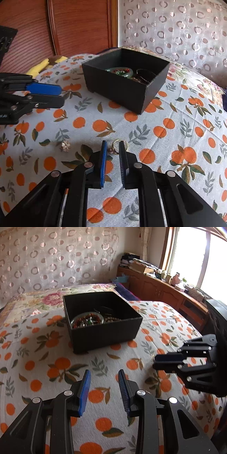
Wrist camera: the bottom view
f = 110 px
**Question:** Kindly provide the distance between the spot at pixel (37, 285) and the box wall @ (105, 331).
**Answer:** 202 centimeters

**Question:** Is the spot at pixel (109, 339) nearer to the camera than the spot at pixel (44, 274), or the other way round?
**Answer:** the spot at pixel (109, 339)

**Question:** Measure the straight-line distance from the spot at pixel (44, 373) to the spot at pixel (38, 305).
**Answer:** 92 centimeters

